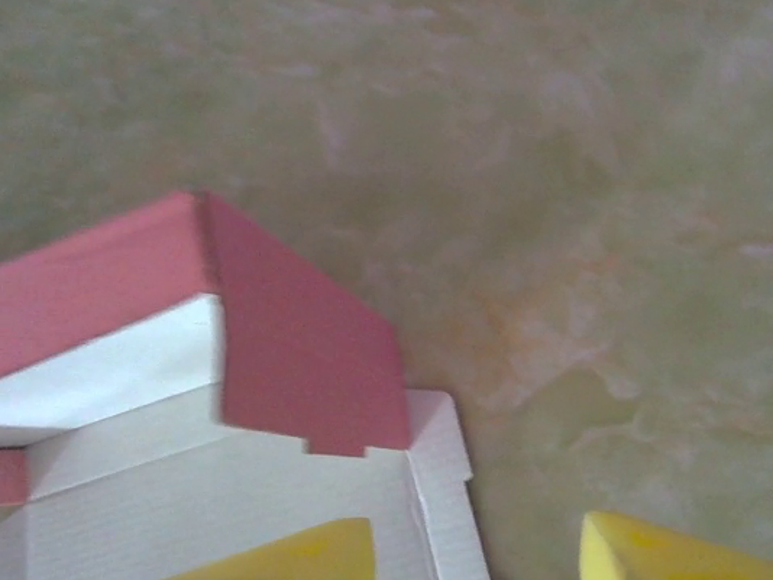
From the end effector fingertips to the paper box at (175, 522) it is 20.9 cm.
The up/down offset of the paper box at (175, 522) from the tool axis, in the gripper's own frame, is 11.3 cm down.
